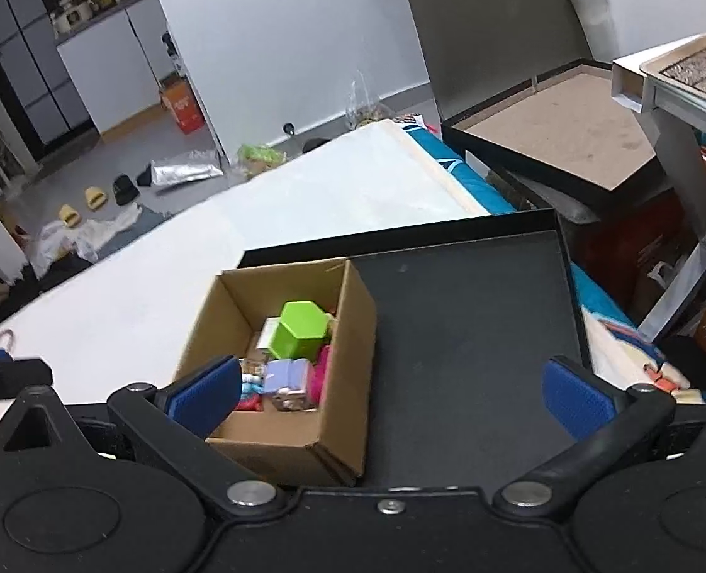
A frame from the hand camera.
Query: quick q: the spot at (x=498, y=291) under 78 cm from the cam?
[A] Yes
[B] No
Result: A
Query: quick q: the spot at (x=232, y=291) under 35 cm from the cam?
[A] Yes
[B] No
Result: B
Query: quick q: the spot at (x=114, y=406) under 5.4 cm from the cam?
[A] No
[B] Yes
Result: A
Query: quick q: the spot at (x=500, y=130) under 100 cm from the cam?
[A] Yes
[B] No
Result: A
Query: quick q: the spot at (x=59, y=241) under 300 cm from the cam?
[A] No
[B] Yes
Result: B
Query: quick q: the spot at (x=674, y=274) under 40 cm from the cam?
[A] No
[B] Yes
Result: A
